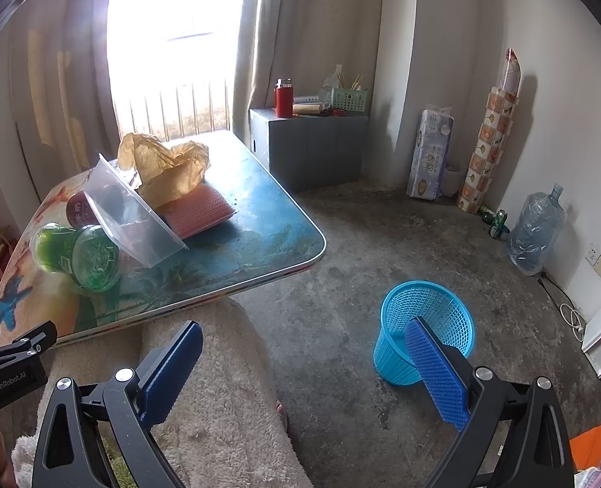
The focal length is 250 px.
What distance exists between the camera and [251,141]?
4.479 ft

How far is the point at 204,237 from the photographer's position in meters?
0.307

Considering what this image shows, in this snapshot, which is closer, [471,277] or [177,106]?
[471,277]

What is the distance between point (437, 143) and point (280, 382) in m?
1.347

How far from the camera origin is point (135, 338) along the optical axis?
222 mm

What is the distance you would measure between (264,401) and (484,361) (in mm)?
815

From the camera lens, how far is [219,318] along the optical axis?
242 millimetres

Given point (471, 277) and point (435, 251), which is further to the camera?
point (435, 251)

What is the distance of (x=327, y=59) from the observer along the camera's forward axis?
113.6cm

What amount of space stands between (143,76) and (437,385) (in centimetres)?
250.9

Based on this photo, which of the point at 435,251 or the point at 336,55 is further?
the point at 336,55

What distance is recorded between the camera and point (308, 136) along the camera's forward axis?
3.734 ft

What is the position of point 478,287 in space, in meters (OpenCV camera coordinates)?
(0.756, 0.179, 0.865)

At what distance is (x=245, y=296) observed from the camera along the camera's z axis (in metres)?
0.820

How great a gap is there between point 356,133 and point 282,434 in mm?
1341

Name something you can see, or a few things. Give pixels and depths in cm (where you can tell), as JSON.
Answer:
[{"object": "grey cabinet", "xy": [309, 146], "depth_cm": 118.1}, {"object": "water jug", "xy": [533, 232]}, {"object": "red flask", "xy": [283, 97], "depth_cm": 101.1}, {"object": "blue mesh bin", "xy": [395, 357]}]

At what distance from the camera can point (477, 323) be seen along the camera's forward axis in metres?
0.736

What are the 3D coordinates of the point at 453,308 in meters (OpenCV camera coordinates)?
(0.409, 0.168, 0.567)
